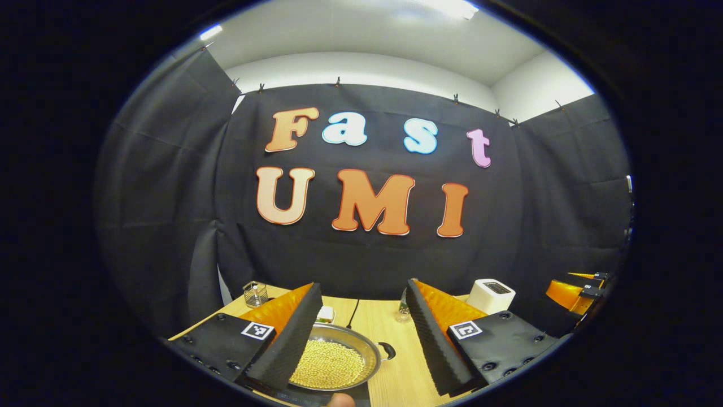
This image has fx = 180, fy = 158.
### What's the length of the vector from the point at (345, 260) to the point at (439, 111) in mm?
1010 mm.

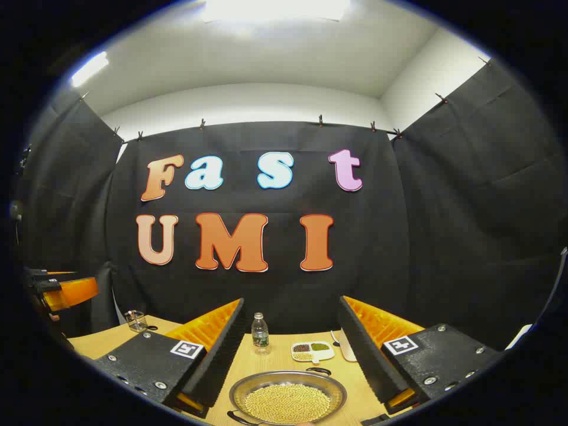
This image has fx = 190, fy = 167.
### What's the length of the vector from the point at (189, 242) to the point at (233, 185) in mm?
387 mm.

